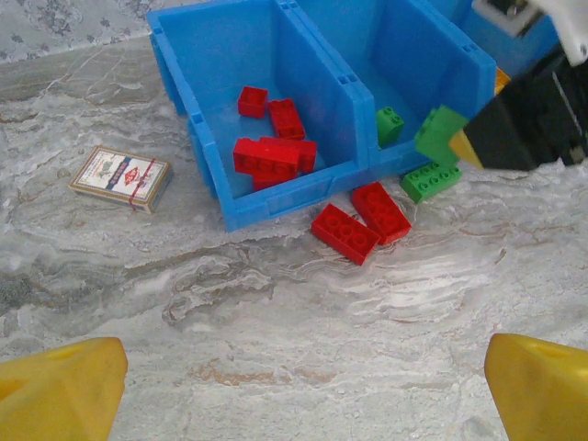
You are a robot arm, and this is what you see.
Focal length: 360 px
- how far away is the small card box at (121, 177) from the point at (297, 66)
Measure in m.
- 0.229 m.
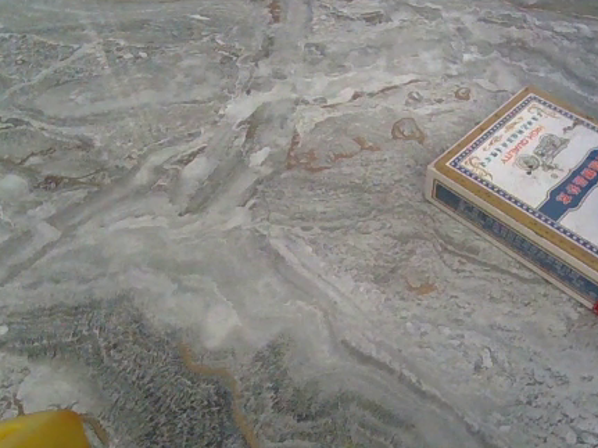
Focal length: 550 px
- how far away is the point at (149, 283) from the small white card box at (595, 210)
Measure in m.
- 0.148 m.
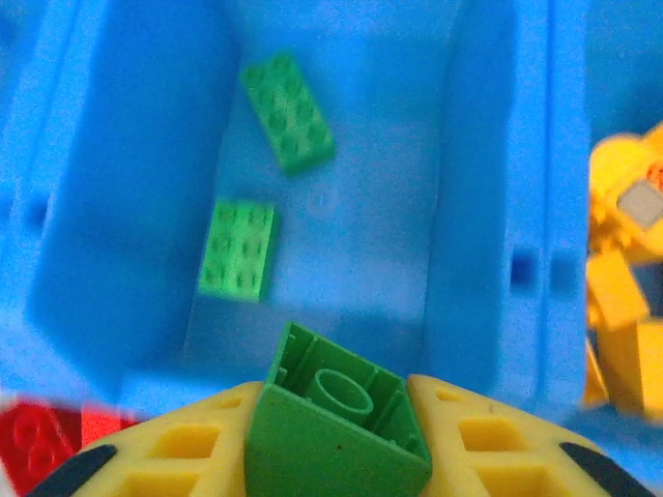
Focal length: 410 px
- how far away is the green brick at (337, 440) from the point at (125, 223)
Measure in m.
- 0.131 m.
